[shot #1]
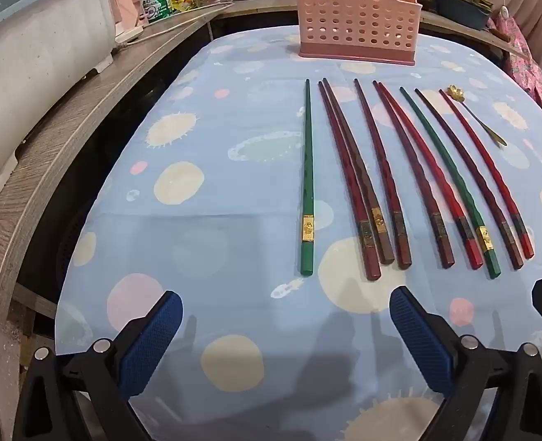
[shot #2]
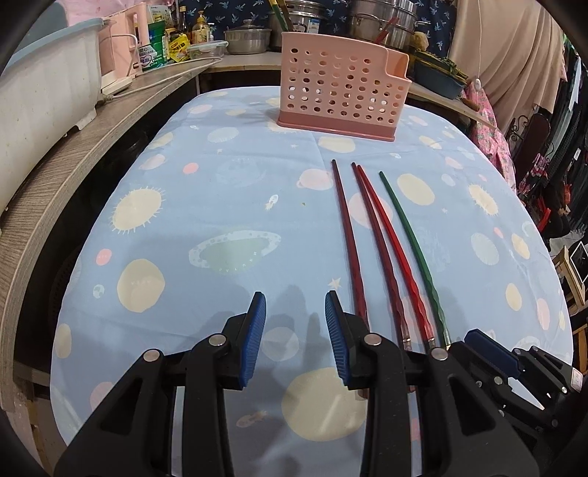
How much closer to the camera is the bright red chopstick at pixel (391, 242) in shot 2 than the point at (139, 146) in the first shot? 6.1 cm.
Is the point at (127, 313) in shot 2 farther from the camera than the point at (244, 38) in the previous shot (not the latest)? No.
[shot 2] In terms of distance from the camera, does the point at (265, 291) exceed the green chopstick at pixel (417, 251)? No.
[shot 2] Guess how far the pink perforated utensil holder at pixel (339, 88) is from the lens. 24.9 cm.
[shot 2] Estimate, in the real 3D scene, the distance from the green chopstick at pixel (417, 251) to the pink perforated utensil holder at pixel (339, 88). 22.8 cm.
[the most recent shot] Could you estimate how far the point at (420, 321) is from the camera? 14.5 cm.
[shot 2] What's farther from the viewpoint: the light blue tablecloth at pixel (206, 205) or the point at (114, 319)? The light blue tablecloth at pixel (206, 205).
